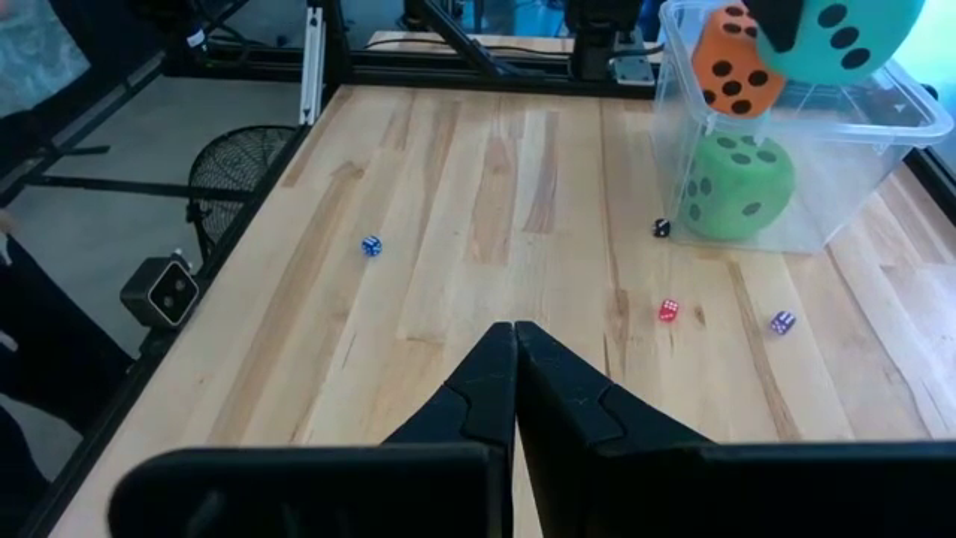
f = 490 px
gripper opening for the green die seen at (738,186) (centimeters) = 9.0
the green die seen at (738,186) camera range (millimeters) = 416
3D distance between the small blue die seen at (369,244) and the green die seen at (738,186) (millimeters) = 337
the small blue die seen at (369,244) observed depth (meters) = 0.475
